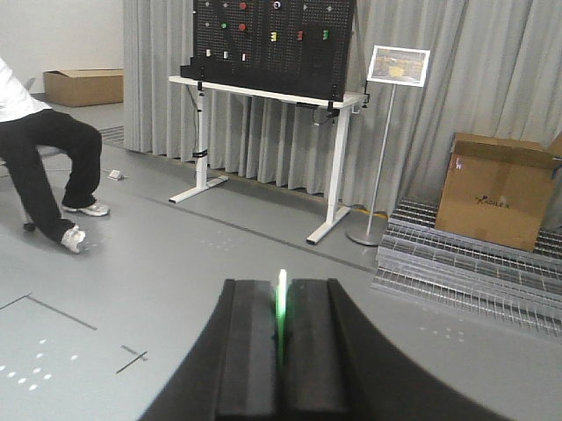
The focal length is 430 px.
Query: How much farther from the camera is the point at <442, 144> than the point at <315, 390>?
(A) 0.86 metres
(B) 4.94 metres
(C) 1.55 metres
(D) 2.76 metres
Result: (D)
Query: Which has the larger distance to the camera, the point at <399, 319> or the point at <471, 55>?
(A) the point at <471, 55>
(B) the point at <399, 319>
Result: (A)
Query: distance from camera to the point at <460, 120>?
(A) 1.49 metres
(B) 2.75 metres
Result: (B)
